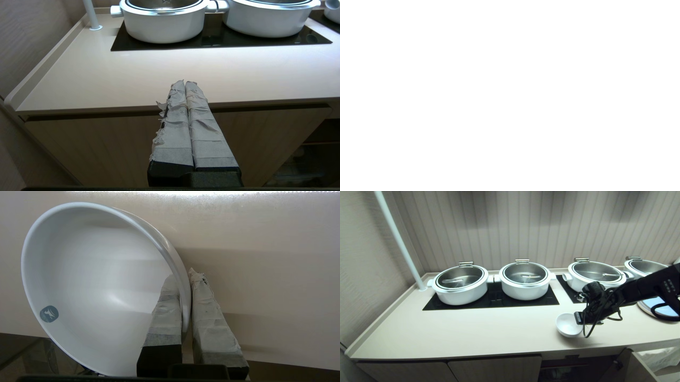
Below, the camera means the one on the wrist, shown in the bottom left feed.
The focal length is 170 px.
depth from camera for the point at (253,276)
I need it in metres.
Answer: 0.230 m
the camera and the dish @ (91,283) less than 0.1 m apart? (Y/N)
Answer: N
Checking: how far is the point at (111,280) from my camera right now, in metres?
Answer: 0.232 m
